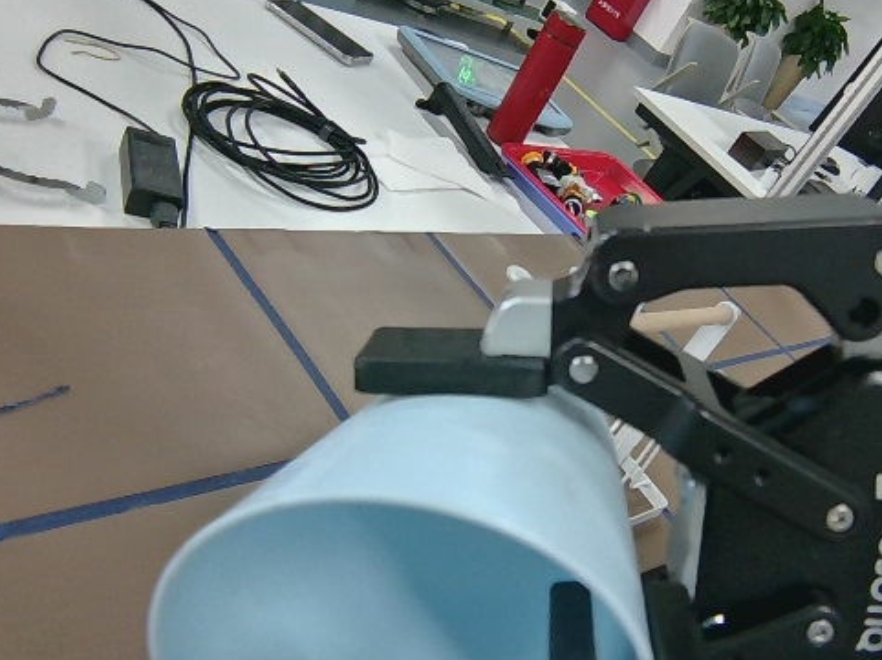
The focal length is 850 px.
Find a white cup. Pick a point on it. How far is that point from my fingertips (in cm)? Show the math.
Where the fingertips would meet: pixel (630, 633), depth ≈ 16.0 cm
White cup: pixel (383, 576), depth ≈ 19.0 cm
Ahead = object depth − fingertip depth = 19.0 − 16.0 = 3.0 cm
Right of the fingertips ≈ -5.3 cm
Down from the fingertips ≈ -0.2 cm
Straight-line distance = √(ahead² + right² + down²) = √(3.0² + (-5.3)² + (-0.2)²) = 6.1 cm
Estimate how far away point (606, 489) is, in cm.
16.3
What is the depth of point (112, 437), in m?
0.490
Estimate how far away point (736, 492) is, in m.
0.163
